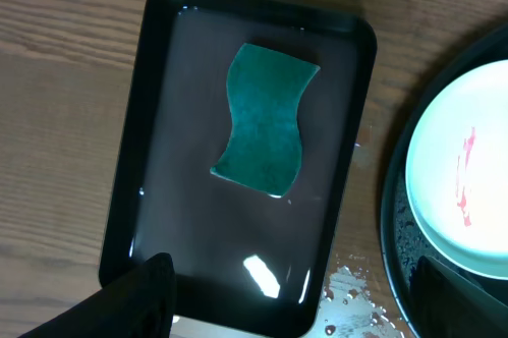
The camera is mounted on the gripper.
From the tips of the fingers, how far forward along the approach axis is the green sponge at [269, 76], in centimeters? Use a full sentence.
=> Looking down the gripper's axis, the fingertips are behind the green sponge at [269, 76] by 19.9 centimeters.
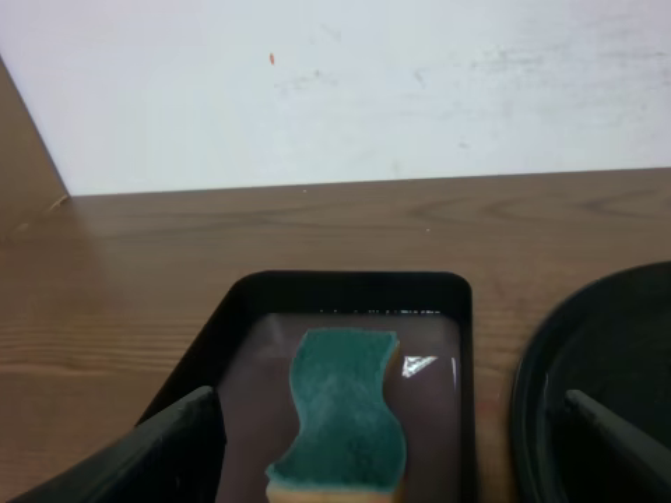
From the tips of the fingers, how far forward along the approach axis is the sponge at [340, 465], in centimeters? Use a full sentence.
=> Looking down the gripper's axis, the fingertips are behind the sponge at [340, 465] by 9.1 centimeters.
